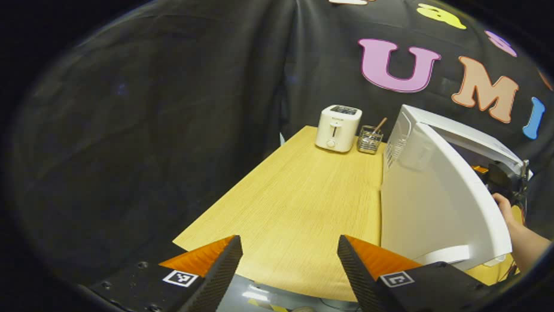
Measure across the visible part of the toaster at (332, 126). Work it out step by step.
True span ~ 12.1 cm
Opposite edges: (318, 123), (355, 132)
Span in the image = sqrt((355 - 318)**2 + (132 - 123)**2) = 38 px
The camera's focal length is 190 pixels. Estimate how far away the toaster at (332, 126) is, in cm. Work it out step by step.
Distance = focal length * true span / span in the image = 190 * 12.1 / 38 = 60.5 cm
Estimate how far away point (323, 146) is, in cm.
62.0
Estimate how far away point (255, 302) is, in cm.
63.2
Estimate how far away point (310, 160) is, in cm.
57.1
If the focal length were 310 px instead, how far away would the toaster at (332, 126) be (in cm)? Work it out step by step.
Distance = focal length * true span / span in the image = 310 * 12.1 / 38 = 98.7 cm
